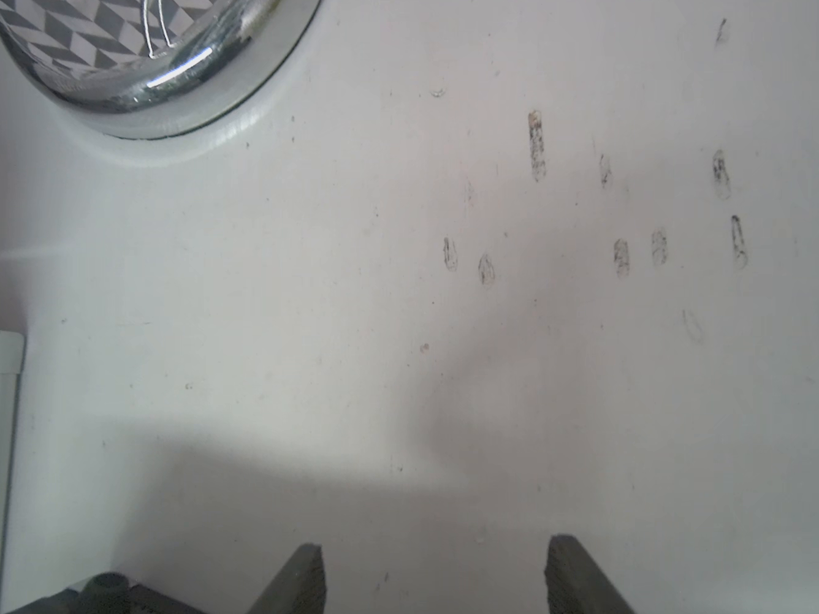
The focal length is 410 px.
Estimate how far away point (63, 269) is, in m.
0.17
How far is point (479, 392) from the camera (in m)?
0.12
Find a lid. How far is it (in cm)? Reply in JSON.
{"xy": [149, 0], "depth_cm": 16.4}
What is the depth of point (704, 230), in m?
0.12
